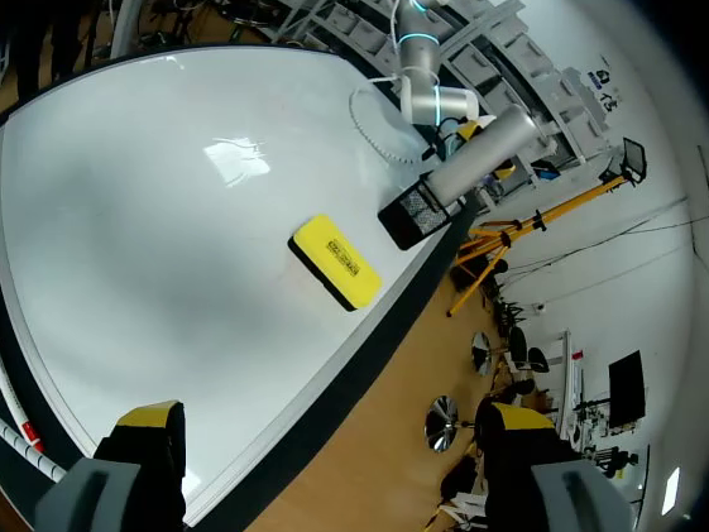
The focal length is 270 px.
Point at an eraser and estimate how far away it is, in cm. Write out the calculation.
Location: (335, 262)
Endpoints: (302, 224), (370, 303)
Size in the image = √((370 − 302)² + (303 − 224)²) = 104 px
True size ≈ 11.3 cm
Distance from the camera = focal length × true size ÷ size in the image = 270 × 11.3 ÷ 104 = 29.3 cm
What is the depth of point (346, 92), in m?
0.491
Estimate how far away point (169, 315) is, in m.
0.196
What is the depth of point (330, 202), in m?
0.341
